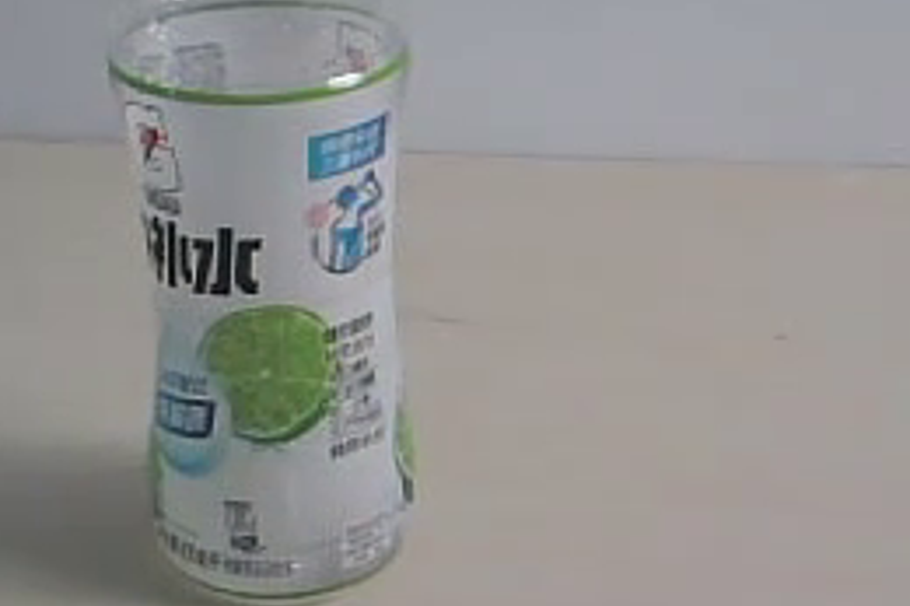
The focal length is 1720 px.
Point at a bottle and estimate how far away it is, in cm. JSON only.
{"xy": [260, 54], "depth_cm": 37.6}
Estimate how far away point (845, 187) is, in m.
0.683
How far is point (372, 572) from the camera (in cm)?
45.2
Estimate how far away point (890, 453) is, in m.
0.512
